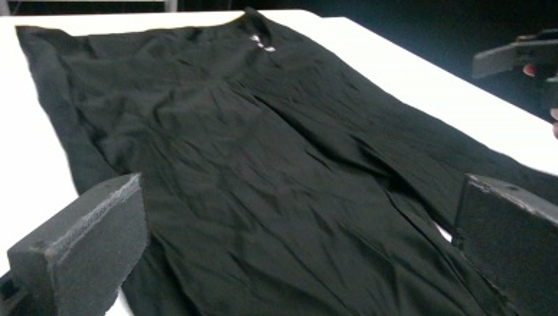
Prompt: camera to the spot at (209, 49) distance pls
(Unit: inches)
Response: Around 15.2 inches.

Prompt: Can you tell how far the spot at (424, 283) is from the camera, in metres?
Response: 0.205 metres, roughly.

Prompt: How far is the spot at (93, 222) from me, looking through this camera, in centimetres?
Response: Maybe 6.2 centimetres.

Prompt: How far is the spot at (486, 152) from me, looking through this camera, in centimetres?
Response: Its depth is about 36.9 centimetres.

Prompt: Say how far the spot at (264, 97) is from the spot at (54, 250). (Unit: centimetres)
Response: Looks like 29.8 centimetres.

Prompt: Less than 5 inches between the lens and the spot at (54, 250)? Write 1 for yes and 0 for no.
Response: 1

